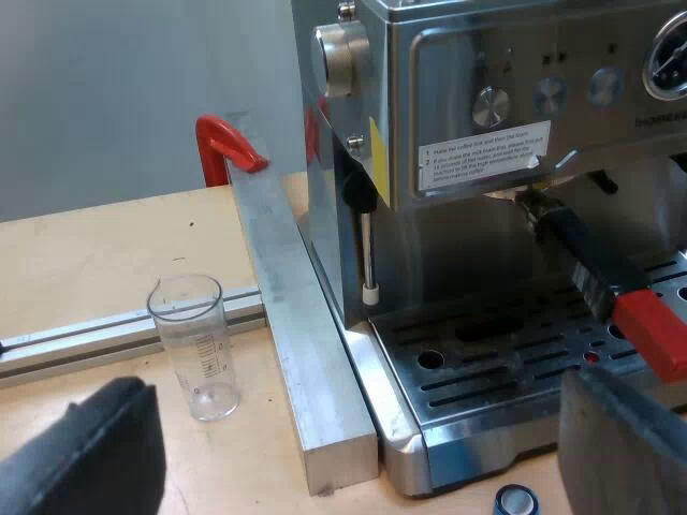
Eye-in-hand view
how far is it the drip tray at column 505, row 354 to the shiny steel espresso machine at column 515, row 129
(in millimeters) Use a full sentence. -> The estimated distance from the shiny steel espresso machine at column 515, row 129 to the drip tray at column 505, row 354 is 208 mm.
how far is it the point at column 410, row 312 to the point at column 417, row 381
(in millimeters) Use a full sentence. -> The estimated distance from the point at column 417, row 381 to the point at column 410, row 312 is 71 mm.
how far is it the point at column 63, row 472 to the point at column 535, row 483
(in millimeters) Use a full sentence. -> The estimated distance from the point at column 535, row 483 to the point at column 63, row 472 is 424 mm.
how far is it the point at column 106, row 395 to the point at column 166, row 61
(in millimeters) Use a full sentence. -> The estimated distance from the point at column 166, row 61 to the point at column 106, row 395 is 849 mm.
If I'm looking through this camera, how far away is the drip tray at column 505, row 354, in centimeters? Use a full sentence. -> The camera sees the drip tray at column 505, row 354 at a depth of 47.7 cm.
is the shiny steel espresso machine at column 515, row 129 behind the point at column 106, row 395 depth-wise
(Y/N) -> Y
